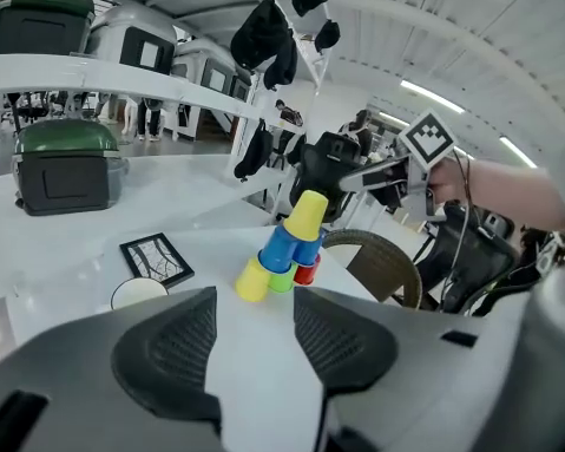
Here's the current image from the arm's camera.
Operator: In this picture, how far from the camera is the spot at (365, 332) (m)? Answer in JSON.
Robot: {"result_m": 0.062}
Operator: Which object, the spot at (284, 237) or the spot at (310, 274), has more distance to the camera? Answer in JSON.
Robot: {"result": "spot at (310, 274)"}
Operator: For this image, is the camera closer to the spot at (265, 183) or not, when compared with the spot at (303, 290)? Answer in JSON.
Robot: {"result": false}
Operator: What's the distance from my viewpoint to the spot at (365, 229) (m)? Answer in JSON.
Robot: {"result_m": 2.878}
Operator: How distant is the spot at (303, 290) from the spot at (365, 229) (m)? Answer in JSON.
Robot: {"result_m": 3.083}
